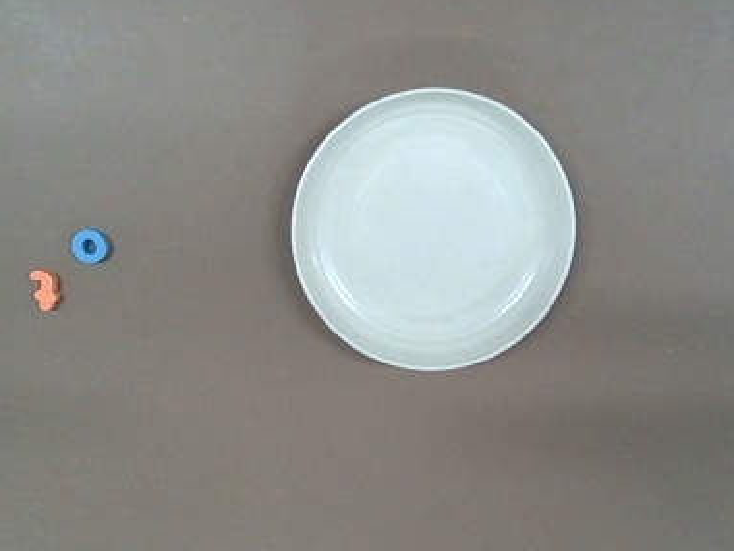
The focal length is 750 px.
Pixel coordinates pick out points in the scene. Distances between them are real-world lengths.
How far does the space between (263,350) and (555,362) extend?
8.75 inches

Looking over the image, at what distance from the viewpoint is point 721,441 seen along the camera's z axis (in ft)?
1.883

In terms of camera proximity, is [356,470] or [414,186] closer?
[414,186]

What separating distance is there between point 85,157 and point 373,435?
11.77 inches

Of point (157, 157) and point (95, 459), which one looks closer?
point (157, 157)

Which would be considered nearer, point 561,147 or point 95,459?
point 561,147

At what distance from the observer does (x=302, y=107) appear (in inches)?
21.19

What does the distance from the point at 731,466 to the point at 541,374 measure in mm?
171

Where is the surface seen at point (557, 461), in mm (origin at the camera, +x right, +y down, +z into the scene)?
(149, 146, 580)

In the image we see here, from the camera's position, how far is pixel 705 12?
521mm

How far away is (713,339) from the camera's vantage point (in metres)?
0.560

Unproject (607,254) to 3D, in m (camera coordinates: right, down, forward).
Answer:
(0.177, -0.015, 0.551)

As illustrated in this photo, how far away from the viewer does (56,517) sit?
599 mm

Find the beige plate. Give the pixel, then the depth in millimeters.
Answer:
(431, 227), 547 millimeters

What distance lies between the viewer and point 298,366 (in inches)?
22.50

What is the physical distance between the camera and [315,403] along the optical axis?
57.6 cm

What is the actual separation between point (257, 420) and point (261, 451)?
0.085 feet

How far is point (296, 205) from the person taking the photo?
1.722 ft
